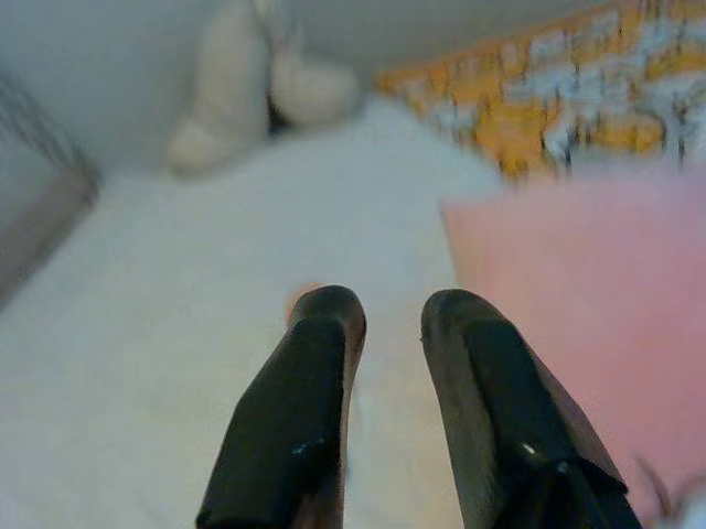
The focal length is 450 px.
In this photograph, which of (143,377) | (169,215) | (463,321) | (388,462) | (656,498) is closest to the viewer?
(463,321)

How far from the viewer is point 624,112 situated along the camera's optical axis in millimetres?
621

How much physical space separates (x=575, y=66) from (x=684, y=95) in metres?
0.25

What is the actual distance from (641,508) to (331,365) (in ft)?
0.81

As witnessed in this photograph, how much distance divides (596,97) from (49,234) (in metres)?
0.97

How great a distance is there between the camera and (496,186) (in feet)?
1.89

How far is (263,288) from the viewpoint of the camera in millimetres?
531

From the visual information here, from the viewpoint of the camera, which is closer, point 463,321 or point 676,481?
point 463,321

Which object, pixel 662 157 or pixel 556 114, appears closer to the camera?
pixel 662 157

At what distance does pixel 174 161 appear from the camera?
94.4cm

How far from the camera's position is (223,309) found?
51.8cm

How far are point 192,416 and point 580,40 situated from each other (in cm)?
101.9

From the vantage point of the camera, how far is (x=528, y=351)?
0.07 metres

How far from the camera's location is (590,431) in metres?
0.07

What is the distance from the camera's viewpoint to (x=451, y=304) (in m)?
0.09

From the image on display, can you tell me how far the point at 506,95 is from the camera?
803 mm

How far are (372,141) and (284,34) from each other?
313 mm

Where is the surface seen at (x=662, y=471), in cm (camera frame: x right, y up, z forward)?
(16.4, -11.0, 23.7)

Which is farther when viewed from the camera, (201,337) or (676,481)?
(201,337)

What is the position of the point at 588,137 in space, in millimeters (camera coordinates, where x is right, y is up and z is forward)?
(314, 171, 595)

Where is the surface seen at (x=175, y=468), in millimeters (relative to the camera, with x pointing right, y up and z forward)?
(-139, -160, 352)

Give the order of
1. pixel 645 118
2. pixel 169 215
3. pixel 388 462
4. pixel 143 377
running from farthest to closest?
pixel 169 215 → pixel 645 118 → pixel 143 377 → pixel 388 462

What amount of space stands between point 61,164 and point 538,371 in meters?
1.13
